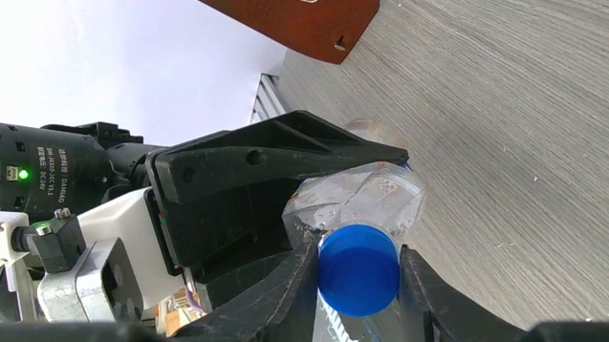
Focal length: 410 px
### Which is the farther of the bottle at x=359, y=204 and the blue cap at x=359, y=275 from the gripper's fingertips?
the bottle

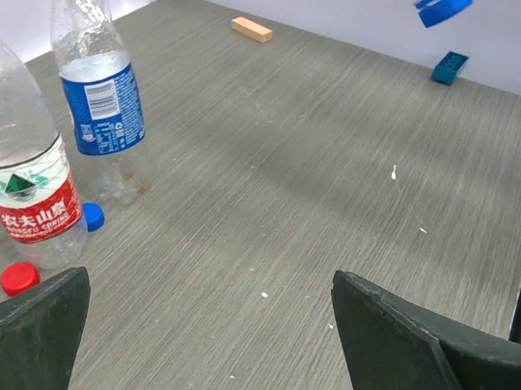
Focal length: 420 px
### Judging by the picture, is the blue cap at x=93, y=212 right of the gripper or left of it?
left

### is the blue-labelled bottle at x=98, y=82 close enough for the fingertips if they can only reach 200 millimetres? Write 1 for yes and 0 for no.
0

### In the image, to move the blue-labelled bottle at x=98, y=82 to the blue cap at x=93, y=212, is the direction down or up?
down

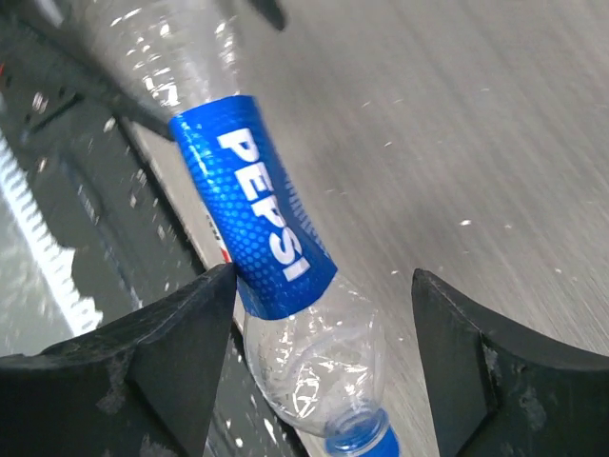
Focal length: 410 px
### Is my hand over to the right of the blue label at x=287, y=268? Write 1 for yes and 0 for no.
1

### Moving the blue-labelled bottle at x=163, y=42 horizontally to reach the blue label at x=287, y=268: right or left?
right

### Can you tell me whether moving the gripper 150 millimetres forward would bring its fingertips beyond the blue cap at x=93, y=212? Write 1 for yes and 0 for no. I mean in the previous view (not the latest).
0

